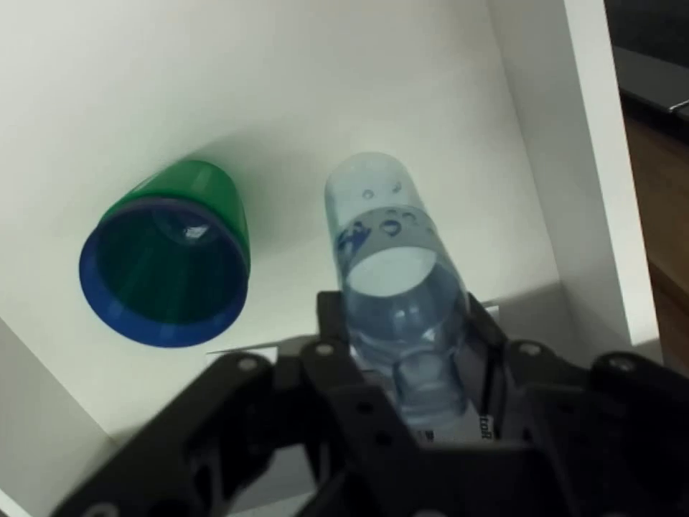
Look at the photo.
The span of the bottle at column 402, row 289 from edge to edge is 3.4 cm.
